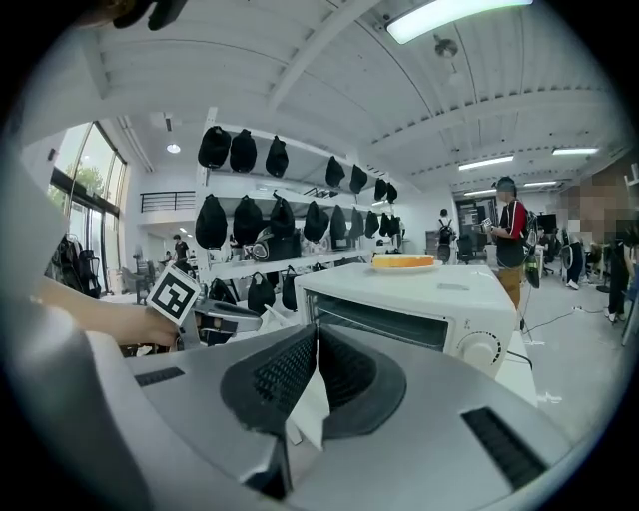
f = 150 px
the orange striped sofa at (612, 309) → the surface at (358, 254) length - not visible
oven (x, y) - (419, 295)
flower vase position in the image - not in view
